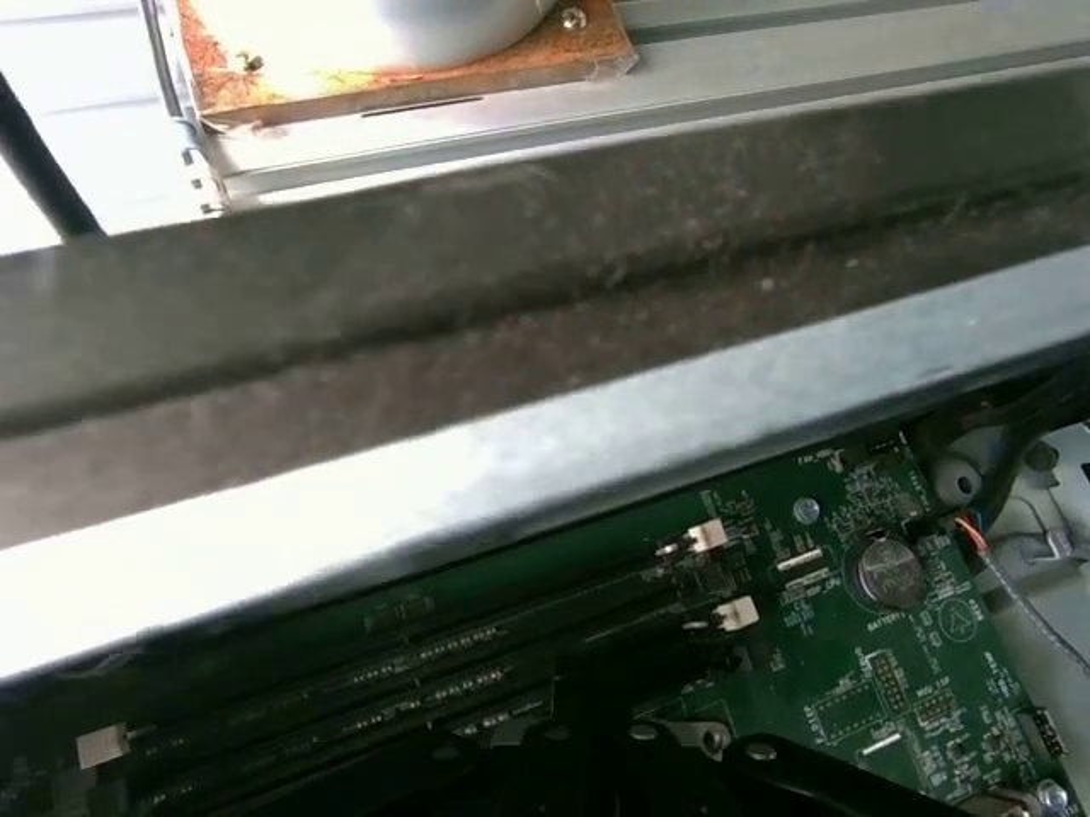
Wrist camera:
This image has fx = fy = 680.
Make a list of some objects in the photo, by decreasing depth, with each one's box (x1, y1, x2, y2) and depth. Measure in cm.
1. copper plate: [177, 0, 637, 126]; 22.2 cm
2. thin grey cable: [140, 0, 184, 119]; 21.9 cm
3. silver metal screw: [792, 497, 821, 526]; 19.6 cm
4. green circuit board: [9, 437, 1063, 814]; 18.8 cm
5. thin grey cable: [979, 550, 1090, 677]; 17.7 cm
6. silver metal screw: [702, 728, 729, 757]; 17.4 cm
7. black memory slot: [129, 570, 673, 764]; 16.2 cm
8. black memory slot: [148, 592, 691, 810]; 15.7 cm
9. silver metal screw: [746, 742, 777, 763]; 10.3 cm
10. grey metal bar: [0, 249, 1090, 677]; 3.2 cm

